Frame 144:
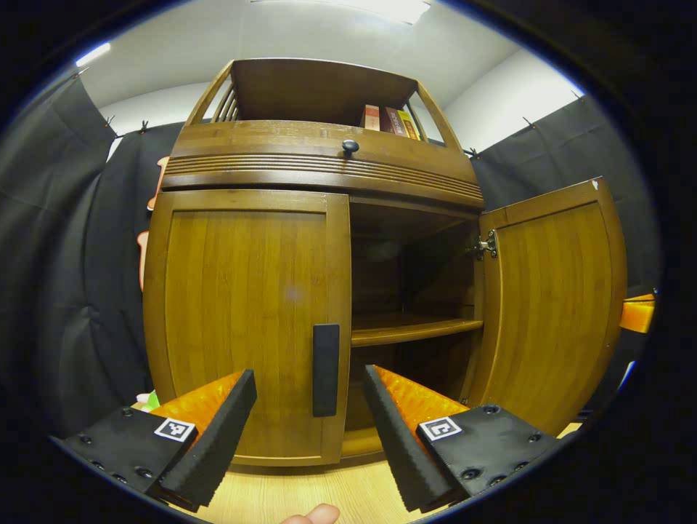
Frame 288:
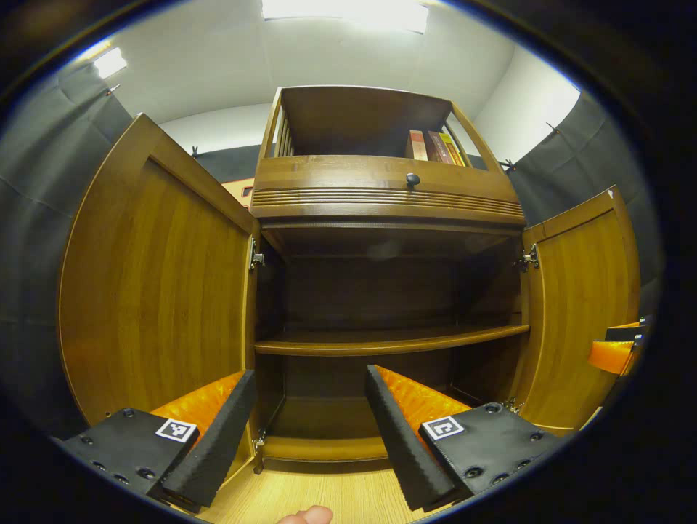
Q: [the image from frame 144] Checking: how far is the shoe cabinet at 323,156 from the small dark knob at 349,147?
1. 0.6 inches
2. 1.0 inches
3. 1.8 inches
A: 3
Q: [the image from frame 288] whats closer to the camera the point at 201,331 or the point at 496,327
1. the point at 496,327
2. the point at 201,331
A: 2
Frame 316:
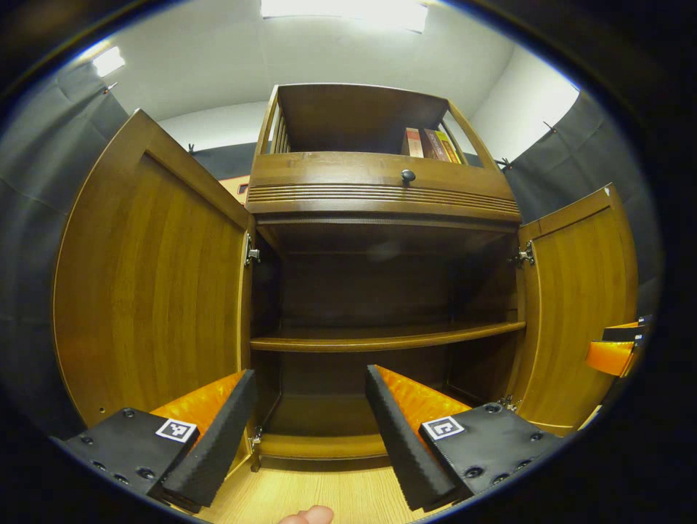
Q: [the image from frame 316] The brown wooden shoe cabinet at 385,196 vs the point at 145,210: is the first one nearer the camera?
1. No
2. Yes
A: 1
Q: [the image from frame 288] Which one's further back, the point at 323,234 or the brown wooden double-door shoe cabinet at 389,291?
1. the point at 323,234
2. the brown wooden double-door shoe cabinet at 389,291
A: 2
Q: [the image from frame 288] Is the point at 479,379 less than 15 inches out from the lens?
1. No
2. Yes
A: 1
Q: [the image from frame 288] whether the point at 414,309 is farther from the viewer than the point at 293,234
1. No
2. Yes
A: 2
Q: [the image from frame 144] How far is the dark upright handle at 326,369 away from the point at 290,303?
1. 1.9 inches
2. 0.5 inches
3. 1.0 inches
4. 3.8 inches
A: 4
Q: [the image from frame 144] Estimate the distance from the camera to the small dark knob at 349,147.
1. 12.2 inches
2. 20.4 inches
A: 1
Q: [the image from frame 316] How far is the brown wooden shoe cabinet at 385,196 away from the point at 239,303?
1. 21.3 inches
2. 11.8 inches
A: 2
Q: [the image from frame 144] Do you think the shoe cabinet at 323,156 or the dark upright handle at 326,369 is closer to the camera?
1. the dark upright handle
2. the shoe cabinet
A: 1
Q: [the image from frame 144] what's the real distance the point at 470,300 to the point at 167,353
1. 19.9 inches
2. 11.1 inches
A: 1
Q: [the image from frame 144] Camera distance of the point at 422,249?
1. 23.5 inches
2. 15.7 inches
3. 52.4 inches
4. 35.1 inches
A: 1
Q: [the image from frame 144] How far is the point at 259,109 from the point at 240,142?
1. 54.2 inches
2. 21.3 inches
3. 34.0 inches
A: 2
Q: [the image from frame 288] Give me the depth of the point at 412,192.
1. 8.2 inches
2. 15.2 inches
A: 2
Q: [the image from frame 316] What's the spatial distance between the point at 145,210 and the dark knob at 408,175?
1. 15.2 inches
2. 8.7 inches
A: 1
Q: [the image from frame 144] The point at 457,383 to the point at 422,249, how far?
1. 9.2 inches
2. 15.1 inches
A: 2
